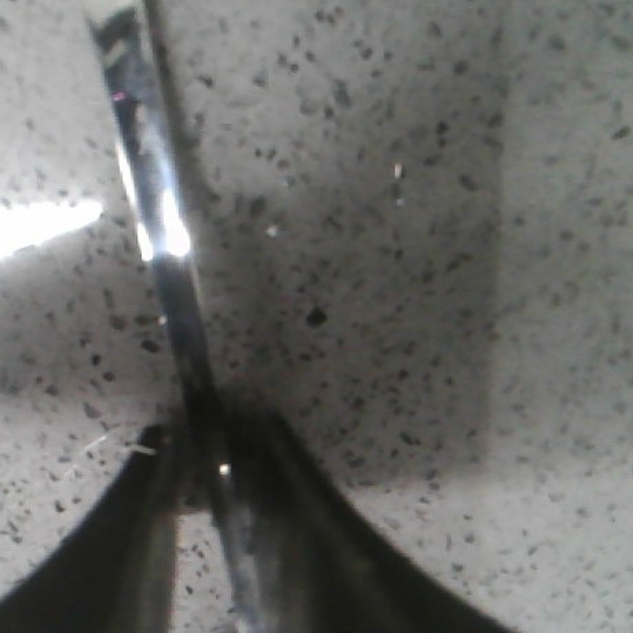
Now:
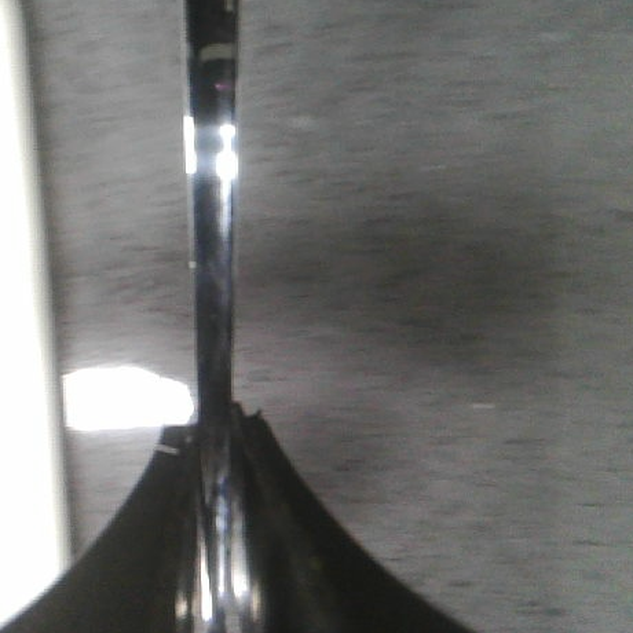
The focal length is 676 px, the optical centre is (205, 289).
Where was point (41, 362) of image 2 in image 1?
out of view
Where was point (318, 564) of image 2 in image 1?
on the gripper
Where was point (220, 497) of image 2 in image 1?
moved
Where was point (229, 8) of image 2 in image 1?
moved
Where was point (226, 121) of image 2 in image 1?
moved
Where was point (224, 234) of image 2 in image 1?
moved
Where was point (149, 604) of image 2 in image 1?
on the gripper
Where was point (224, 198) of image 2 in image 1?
moved
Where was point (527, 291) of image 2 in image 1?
[53, 353]
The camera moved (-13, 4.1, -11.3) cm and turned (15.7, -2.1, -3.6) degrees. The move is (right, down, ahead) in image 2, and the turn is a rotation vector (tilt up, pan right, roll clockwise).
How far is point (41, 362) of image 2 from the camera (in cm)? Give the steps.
Match in image 1: out of view, so can't triangulate
Depth: about 22.5 cm
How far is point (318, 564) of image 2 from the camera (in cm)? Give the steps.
Match in image 1: it moves with the camera, so can't triangulate
Depth: about 7.3 cm
